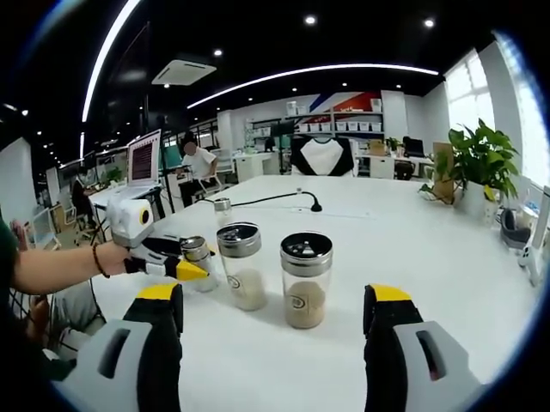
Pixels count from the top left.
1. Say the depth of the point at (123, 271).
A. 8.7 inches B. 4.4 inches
A.
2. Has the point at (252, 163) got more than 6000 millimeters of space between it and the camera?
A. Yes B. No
B.
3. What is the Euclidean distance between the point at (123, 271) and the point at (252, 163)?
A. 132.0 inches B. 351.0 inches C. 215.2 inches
A.
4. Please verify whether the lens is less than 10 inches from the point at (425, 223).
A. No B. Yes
A.
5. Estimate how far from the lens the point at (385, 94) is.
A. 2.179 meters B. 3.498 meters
B.
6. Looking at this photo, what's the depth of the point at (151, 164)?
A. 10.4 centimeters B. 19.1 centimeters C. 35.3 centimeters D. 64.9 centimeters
D.
